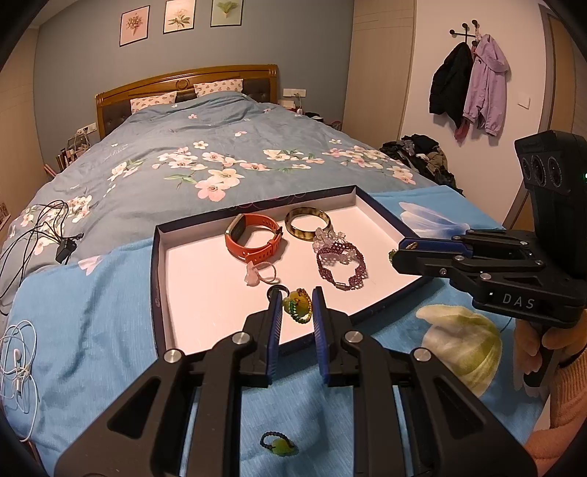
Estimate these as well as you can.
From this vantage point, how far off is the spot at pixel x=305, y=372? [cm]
Around 15.8 cm

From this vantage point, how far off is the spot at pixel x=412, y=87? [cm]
Around 142.2 cm

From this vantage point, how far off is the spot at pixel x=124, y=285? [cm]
Around 19.9 cm

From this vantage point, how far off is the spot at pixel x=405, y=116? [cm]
Around 161.8 cm

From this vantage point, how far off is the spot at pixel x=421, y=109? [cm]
Around 143.9 cm

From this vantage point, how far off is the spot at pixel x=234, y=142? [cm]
Around 87.7 cm

